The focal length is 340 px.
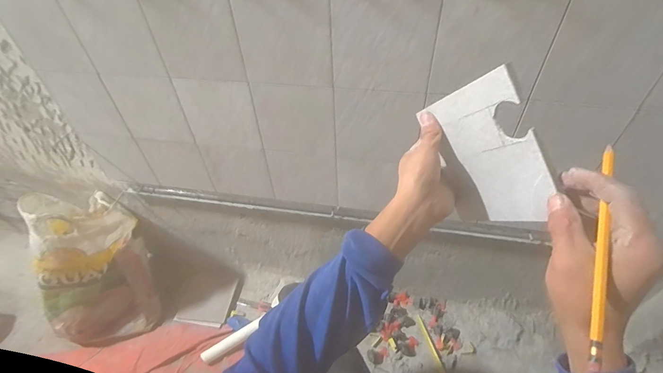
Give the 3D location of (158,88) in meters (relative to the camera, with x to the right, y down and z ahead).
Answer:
(-0.330, -0.187, 0.657)

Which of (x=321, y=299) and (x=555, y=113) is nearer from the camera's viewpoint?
(x=321, y=299)

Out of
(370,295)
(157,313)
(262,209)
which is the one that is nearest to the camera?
(370,295)

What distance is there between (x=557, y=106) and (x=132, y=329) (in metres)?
1.149

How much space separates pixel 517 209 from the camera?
349 mm

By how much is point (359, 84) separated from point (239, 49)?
20.5 cm

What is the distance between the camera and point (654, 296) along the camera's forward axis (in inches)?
31.58

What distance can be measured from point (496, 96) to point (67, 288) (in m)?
1.035

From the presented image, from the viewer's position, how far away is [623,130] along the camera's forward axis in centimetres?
52.9

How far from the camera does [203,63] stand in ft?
1.973

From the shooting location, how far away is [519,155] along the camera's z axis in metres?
0.322

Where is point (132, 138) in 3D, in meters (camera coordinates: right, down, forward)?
(-0.438, -0.106, 0.759)

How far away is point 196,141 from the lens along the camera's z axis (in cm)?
73.0

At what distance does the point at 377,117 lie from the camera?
0.598 m

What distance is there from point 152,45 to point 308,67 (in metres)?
0.279

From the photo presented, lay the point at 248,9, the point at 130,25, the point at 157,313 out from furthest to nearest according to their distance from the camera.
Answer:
the point at 157,313 → the point at 130,25 → the point at 248,9

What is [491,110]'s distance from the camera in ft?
1.089

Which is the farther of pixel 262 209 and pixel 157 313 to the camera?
pixel 157 313

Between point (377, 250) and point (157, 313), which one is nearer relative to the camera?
point (377, 250)

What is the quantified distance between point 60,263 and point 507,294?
1142 mm

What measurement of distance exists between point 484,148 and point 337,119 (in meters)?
0.311

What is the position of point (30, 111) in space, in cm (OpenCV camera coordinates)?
(-70.9, -17.7, 81.4)

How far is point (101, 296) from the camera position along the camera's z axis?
2.986 feet
